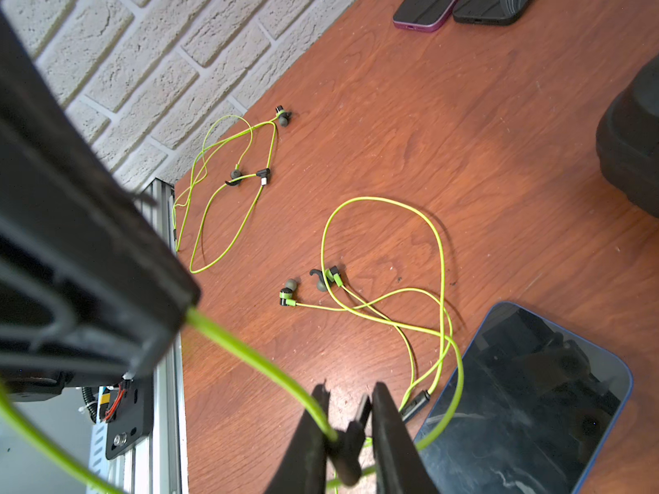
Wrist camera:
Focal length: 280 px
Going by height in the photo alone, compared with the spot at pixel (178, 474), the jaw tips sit higher.
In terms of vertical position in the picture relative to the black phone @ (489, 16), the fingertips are further down.
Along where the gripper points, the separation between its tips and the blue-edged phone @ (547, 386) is 4 centimetres.
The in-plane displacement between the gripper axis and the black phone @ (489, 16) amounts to 12 centimetres right and 15 centimetres up.
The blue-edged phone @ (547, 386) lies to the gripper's right.
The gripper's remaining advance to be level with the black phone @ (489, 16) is 25 centimetres.
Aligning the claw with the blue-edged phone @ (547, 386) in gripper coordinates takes 10 centimetres right and 4 centimetres down.
